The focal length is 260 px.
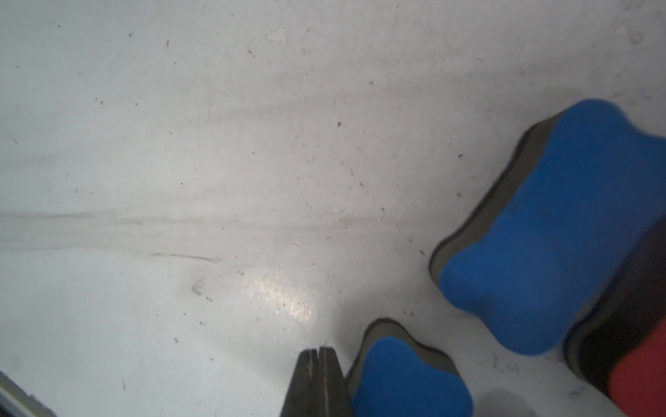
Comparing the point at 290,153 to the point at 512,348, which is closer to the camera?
the point at 512,348

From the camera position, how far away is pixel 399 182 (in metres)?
0.11

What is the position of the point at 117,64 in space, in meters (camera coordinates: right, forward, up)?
(-0.115, 0.133, 0.071)

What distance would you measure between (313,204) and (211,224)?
0.05 m

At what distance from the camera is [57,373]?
13.9 cm

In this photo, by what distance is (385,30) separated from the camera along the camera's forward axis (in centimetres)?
11.0

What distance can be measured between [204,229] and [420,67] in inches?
4.58

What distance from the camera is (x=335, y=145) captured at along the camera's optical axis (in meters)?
0.11

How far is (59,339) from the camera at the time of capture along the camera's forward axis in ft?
0.46

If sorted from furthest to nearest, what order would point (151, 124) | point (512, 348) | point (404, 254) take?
point (151, 124)
point (404, 254)
point (512, 348)

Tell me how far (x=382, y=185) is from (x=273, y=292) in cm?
6.5

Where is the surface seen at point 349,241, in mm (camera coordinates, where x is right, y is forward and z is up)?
(7, 111, -13)

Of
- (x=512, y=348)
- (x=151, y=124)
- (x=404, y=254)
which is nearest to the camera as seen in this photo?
(x=512, y=348)

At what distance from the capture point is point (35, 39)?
14.4 cm

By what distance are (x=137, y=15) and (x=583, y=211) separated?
0.20 metres

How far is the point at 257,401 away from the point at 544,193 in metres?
0.14

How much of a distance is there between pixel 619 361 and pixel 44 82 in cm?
28.3

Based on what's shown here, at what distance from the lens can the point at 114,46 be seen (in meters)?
0.13

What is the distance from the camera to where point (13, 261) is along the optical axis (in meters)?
0.14

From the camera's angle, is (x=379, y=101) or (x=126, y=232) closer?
(x=379, y=101)

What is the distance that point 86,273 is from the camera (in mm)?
136

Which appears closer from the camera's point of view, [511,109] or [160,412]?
[511,109]

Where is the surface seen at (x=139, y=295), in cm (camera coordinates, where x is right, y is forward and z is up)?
(-10.2, 13.0, -4.3)
